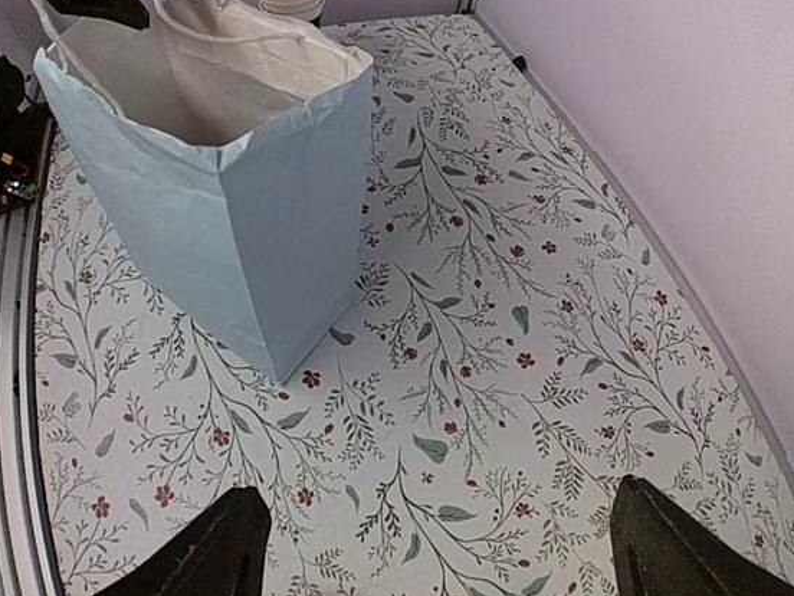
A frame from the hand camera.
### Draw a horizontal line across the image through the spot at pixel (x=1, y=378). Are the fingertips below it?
Yes.

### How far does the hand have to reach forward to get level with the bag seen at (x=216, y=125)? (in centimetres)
31.6 cm.

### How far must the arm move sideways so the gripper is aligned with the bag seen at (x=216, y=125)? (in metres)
0.175 m to the left.

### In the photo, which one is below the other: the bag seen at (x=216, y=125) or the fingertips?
The fingertips.

